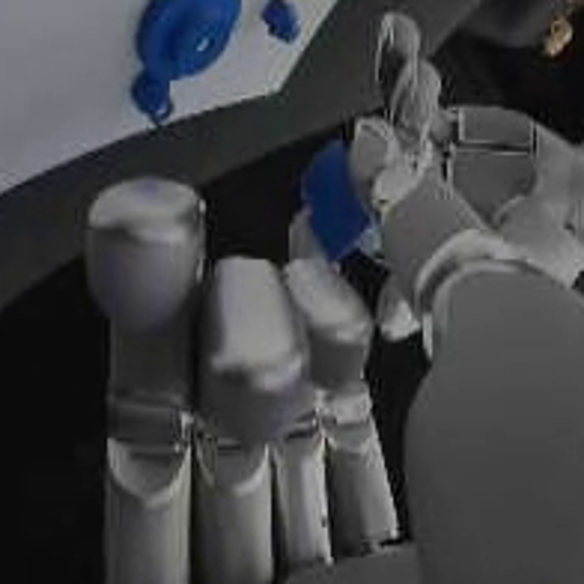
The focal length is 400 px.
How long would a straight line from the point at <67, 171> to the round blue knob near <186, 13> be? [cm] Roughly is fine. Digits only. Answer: 11
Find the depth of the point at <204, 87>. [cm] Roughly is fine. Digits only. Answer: 28
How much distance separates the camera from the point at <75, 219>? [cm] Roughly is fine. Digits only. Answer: 29
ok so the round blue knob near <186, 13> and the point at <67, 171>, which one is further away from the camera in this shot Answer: point at <67, 171>
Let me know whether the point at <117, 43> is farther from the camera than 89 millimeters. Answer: Yep
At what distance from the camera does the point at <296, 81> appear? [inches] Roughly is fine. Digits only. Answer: 15
